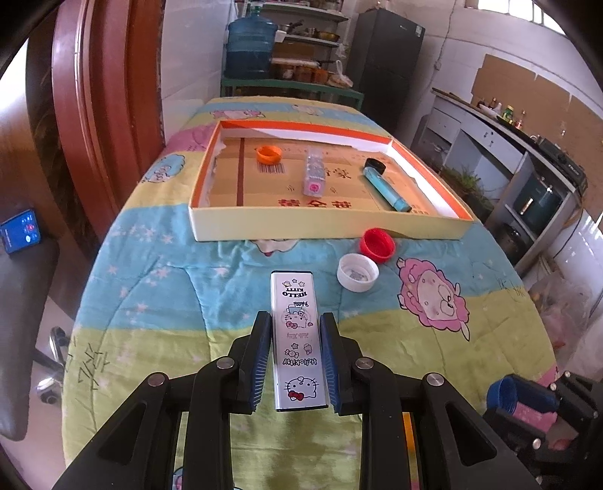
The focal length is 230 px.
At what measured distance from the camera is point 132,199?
198 mm

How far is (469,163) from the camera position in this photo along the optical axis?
1.22 metres

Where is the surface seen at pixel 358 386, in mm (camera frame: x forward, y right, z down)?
(71, 22, 45)

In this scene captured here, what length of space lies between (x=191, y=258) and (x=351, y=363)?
0.446 ft

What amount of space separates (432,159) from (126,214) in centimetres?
186.8

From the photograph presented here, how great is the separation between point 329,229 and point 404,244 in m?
0.08

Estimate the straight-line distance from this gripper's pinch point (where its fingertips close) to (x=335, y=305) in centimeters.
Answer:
3.8

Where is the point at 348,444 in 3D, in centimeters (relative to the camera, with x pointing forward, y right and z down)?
(9.7, 2.8, 10.4)

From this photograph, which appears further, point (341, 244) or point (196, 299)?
point (341, 244)

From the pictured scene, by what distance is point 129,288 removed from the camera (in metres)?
0.14

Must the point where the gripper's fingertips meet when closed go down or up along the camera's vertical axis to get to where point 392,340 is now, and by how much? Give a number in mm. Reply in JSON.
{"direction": "down", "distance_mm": 22}

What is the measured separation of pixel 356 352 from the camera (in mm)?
89

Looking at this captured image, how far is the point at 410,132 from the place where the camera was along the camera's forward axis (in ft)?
6.67

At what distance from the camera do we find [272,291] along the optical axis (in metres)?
0.13

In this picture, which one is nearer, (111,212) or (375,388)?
(375,388)

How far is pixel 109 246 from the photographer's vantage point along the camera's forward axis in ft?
0.51

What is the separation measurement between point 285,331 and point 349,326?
2.12 inches

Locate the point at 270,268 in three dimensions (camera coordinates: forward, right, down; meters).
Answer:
(0.169, -0.020, 0.007)

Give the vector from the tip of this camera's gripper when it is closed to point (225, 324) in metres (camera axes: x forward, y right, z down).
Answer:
(0.004, -0.044, 0.006)

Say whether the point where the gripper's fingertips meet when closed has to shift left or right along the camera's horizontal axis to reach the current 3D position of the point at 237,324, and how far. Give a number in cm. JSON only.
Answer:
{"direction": "left", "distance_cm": 3.6}

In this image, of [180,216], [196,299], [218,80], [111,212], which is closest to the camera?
[196,299]

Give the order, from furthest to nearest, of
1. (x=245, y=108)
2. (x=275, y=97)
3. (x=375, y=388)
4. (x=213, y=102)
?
(x=275, y=97) > (x=213, y=102) > (x=245, y=108) > (x=375, y=388)

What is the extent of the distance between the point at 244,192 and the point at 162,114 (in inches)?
9.19

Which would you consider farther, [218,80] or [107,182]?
[218,80]

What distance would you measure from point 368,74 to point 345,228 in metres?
2.34

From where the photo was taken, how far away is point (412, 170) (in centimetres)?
31.8

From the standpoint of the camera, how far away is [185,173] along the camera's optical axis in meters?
0.24
